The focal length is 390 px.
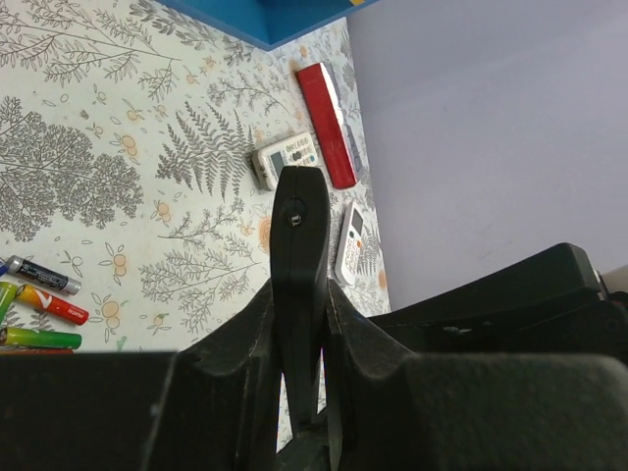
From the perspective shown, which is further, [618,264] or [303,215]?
[618,264]

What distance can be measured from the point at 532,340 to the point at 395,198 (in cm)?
65.7

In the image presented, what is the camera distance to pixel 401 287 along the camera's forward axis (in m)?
0.81

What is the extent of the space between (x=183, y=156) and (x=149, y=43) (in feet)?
0.33

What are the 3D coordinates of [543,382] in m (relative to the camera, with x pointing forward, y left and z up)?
(0.032, -0.020, -0.012)

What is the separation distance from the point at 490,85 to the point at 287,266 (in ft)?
2.50

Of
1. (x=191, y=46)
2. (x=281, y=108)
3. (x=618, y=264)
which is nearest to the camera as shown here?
(x=191, y=46)

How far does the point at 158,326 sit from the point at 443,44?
2.383ft

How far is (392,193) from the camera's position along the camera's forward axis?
80.6cm

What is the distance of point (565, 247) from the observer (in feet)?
0.49

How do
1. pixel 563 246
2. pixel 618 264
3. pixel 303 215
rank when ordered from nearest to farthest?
pixel 303 215 < pixel 563 246 < pixel 618 264

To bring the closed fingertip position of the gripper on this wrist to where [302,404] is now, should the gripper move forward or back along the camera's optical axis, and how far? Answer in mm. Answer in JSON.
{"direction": "back", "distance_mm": 31}

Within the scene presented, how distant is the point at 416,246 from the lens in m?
0.79

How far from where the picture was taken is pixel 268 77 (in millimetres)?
498

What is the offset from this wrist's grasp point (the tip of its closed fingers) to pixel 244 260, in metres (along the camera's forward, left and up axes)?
(0.262, 0.064, -0.005)

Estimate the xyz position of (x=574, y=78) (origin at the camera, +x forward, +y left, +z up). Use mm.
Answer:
(638, -450, 270)

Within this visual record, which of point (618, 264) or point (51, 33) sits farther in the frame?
point (618, 264)

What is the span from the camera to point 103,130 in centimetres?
28.9

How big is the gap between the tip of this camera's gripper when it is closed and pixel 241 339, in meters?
0.07

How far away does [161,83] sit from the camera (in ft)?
1.13

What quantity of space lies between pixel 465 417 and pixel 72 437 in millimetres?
31

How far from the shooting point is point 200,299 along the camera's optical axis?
351 mm

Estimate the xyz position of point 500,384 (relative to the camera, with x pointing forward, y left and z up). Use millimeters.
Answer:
(32, -17, -12)

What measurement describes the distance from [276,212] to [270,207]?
37.9 cm

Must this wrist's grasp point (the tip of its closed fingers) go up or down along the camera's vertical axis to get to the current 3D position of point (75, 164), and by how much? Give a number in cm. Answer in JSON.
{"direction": "up", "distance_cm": 7.0}

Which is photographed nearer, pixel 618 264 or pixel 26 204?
pixel 26 204

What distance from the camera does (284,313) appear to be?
8.9 cm
